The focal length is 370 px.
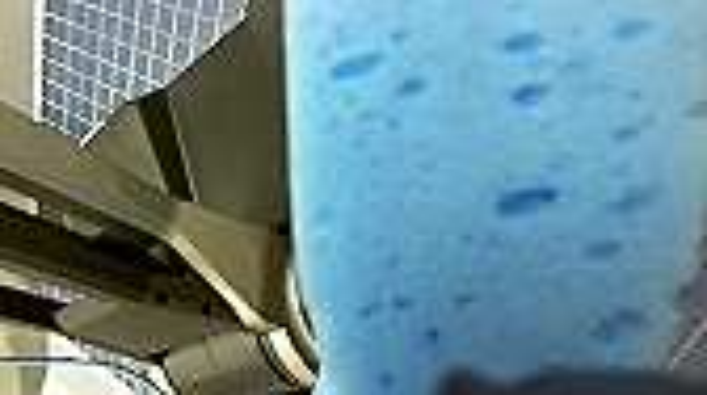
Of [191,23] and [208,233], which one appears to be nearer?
[208,233]

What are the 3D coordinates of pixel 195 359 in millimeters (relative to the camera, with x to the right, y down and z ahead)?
(-123, 132, 304)

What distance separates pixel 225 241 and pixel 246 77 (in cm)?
23.3

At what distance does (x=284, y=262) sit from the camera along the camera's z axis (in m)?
0.29

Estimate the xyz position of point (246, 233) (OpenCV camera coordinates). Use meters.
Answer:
(-0.072, 0.024, 0.272)

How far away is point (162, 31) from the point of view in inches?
29.05

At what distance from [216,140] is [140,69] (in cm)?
49.7

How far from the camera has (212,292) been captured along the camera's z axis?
0.829 feet

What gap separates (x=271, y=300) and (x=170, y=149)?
0.957 ft

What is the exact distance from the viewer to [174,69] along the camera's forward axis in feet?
2.47

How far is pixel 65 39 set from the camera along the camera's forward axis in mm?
867

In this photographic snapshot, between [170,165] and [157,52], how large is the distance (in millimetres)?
440

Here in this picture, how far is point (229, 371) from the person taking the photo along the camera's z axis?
0.965ft

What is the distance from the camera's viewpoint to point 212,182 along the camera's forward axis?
44.9 centimetres

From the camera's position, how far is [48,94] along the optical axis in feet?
3.05

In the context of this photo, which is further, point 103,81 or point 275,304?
point 103,81

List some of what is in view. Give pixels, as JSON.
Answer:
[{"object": "bright blue sponge", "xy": [494, 191]}]

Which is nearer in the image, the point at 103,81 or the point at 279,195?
the point at 279,195
